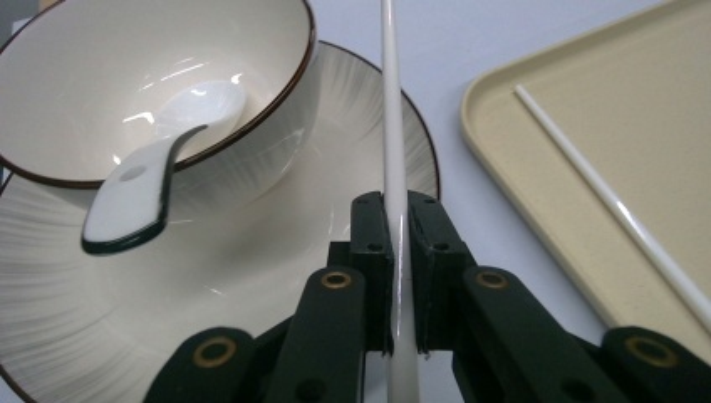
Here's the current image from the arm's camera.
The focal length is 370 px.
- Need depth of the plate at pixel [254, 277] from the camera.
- The plate at pixel [254, 277] sits about 152 mm away.
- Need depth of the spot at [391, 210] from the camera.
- The spot at [391, 210] sits about 102 mm away.
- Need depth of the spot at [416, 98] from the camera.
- The spot at [416, 98] sits about 202 mm away.
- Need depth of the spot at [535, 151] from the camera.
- The spot at [535, 151] sits about 177 mm away.
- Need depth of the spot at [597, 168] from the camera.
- The spot at [597, 168] sits about 170 mm away.
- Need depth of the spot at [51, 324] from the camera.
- The spot at [51, 324] sits about 137 mm away.
